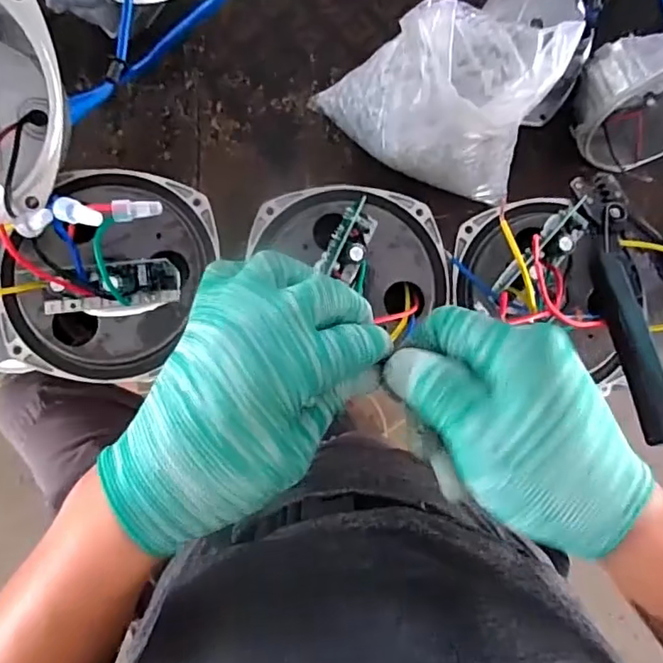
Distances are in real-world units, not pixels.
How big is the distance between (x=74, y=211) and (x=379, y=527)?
0.816ft

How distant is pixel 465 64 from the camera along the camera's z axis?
536 mm

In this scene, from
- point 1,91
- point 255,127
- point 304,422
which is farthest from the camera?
point 255,127

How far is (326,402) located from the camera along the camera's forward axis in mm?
268

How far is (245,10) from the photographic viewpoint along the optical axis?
60.3 cm

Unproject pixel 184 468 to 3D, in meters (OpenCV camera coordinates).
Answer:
(-0.064, 0.060, 0.242)

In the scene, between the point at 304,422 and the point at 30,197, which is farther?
the point at 30,197

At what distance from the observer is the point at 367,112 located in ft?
1.78

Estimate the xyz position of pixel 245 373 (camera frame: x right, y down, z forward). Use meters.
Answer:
(-0.037, 0.018, 0.236)

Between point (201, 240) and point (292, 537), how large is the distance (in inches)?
7.73

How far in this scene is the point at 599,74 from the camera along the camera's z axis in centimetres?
53.8

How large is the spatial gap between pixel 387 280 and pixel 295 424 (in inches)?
5.27

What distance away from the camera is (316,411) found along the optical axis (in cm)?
26.7

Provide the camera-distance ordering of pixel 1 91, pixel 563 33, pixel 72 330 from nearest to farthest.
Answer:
pixel 1 91, pixel 72 330, pixel 563 33

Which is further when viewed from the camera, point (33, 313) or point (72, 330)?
point (72, 330)

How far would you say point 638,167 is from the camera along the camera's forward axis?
626 millimetres

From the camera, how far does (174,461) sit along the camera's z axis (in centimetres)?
24.3

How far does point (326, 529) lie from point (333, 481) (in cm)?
6.8

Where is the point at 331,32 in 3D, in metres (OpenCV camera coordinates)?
(0.000, -0.333, 0.605)

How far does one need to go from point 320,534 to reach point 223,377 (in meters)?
0.15

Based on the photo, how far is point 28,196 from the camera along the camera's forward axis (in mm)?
289

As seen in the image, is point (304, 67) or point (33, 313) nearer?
point (33, 313)

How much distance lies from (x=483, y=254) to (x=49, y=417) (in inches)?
20.56
